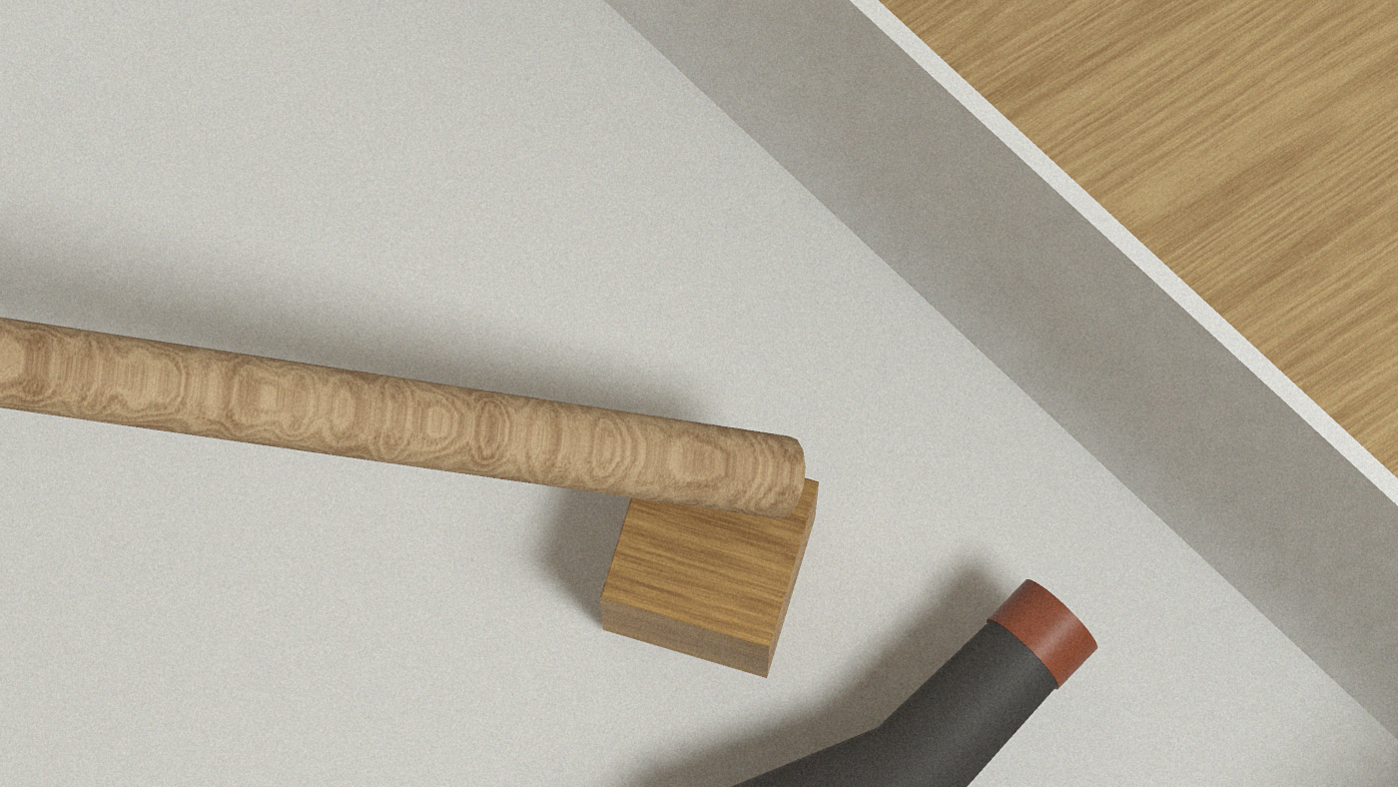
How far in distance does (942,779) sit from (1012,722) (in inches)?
1.11

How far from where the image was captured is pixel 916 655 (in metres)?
1.598

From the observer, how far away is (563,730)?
1.593 m

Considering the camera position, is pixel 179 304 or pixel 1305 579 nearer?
pixel 1305 579

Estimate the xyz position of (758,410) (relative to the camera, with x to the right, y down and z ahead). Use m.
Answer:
(0.019, 0.005, 1.616)

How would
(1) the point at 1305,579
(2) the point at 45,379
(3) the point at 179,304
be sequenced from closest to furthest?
(2) the point at 45,379, (1) the point at 1305,579, (3) the point at 179,304

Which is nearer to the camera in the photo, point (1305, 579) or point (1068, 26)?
point (1305, 579)

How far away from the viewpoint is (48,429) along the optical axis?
5.297ft

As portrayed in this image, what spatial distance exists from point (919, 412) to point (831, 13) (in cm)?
20.6

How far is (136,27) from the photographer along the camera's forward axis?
5.397ft

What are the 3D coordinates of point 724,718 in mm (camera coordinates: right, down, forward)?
(8, 100, 1594)

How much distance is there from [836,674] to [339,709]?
153 millimetres

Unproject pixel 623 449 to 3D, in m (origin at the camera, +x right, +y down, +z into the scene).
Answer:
(-0.022, 0.016, 1.507)

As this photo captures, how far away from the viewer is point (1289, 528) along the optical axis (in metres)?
1.495

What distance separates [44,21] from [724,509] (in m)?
0.286

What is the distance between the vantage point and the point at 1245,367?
139.7cm

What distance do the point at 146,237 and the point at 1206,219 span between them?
0.334 meters

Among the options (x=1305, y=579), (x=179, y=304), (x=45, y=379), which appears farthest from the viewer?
(x=179, y=304)

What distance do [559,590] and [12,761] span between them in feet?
0.577

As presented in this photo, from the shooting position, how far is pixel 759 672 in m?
1.590

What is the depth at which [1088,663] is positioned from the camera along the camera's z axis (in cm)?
159.8

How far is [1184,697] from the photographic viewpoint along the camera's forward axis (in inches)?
62.80
